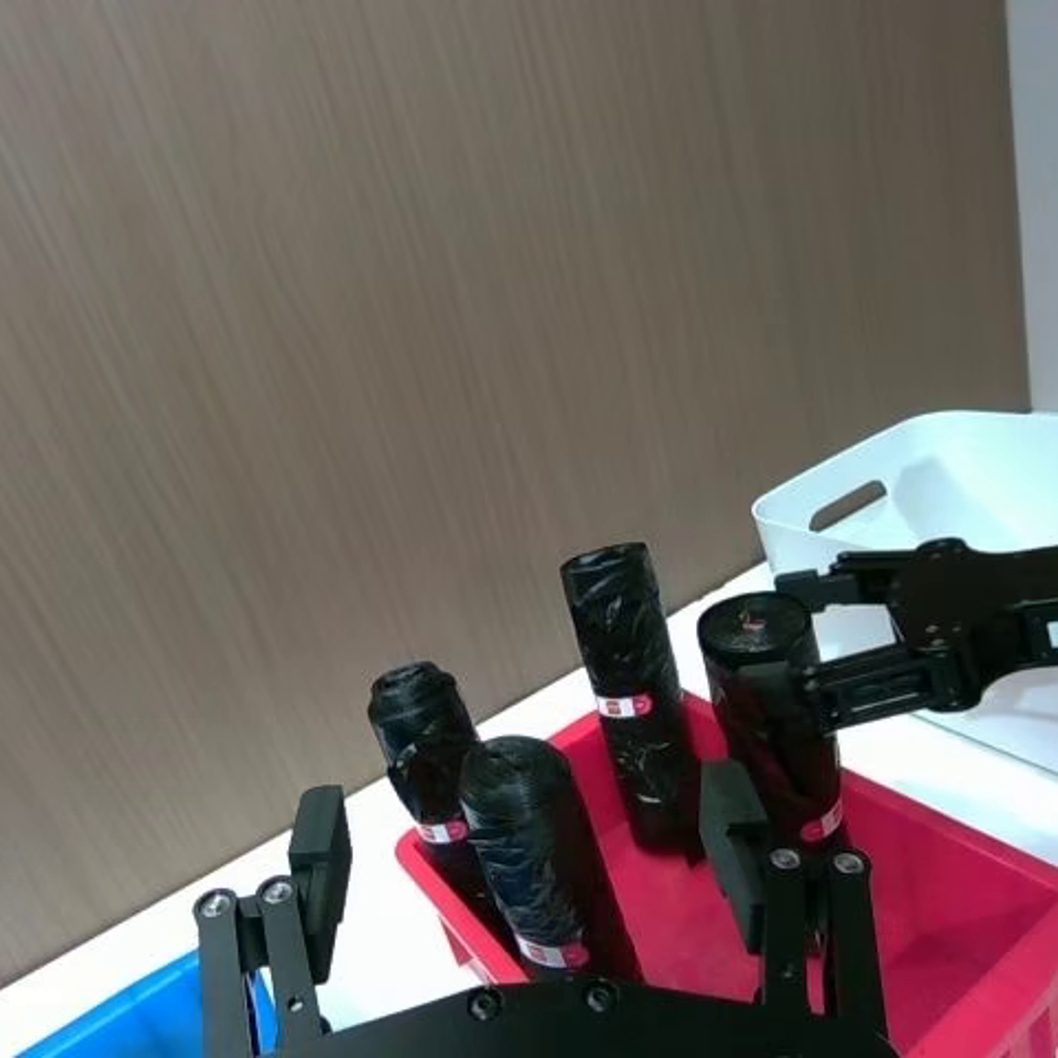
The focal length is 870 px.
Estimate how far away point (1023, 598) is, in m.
0.286
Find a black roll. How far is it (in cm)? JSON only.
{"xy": [532, 832], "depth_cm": 29.0}
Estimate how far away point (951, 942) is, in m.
0.353
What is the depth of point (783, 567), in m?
0.544
